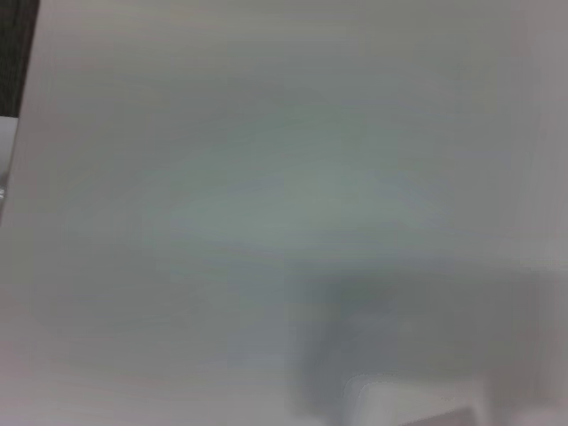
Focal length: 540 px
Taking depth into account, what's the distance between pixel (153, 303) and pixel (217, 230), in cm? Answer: ~4 cm
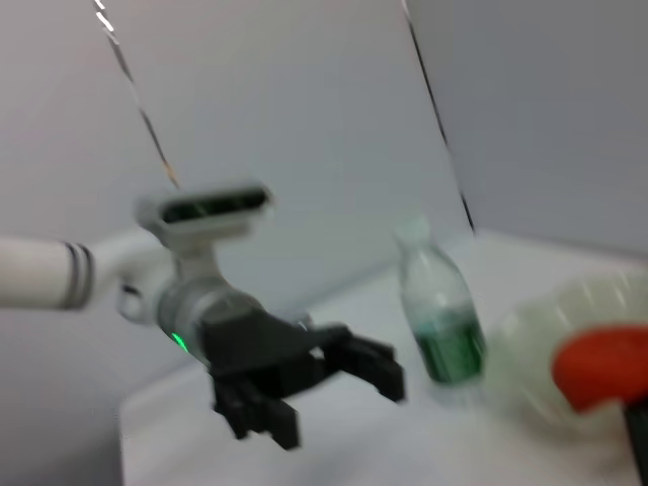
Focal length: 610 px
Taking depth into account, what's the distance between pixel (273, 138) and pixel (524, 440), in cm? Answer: ~55 cm
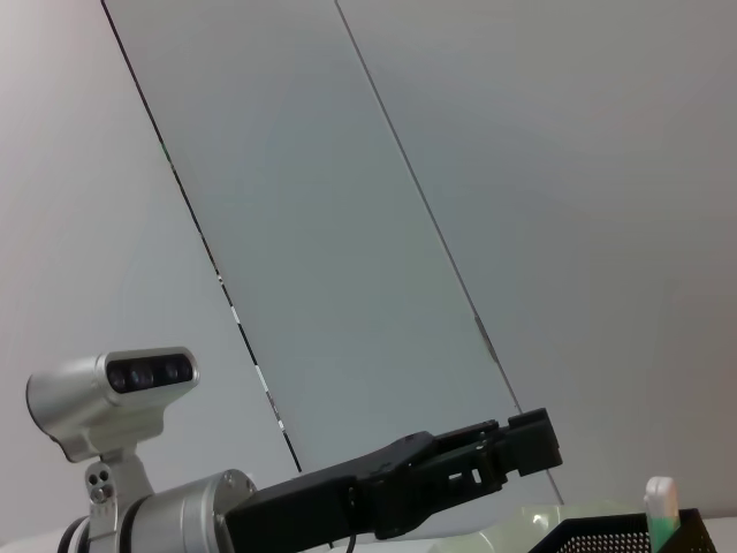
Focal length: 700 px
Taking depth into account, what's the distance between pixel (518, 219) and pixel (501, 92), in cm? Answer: ~11 cm
